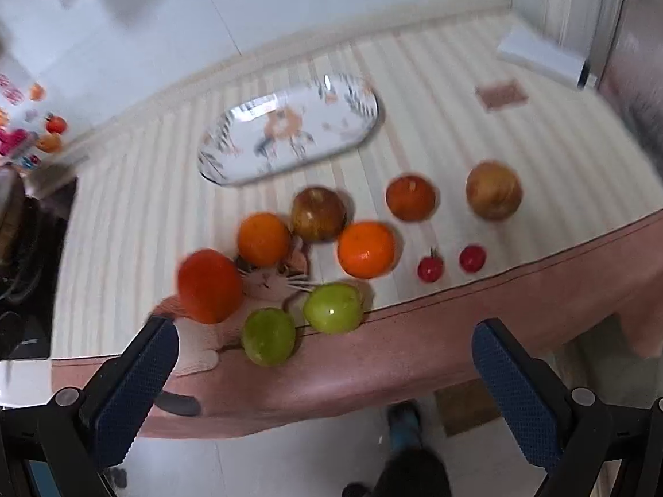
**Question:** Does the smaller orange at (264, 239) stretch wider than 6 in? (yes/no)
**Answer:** No.

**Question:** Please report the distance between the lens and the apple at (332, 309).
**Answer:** Somewhere near 13.2 in.

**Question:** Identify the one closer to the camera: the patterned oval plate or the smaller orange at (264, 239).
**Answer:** Should be the smaller orange.

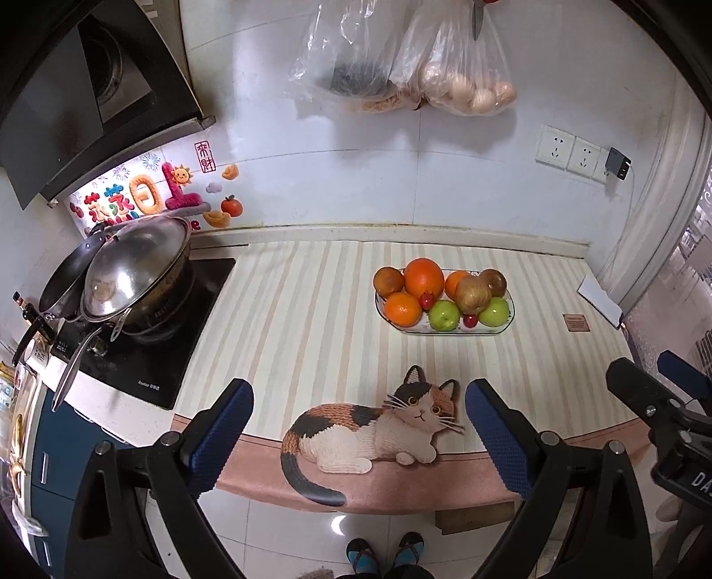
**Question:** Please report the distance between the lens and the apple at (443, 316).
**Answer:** Somewhere near 17.4 in.

